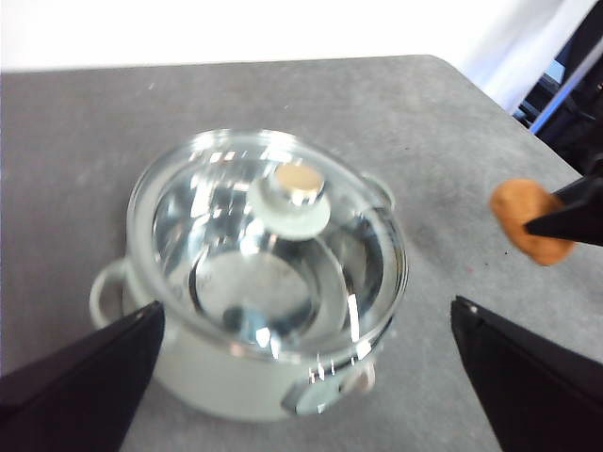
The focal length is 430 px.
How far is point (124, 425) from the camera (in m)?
0.108
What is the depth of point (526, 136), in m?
0.932
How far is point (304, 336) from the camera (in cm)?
43.3
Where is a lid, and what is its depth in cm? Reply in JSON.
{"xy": [265, 244], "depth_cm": 49.8}
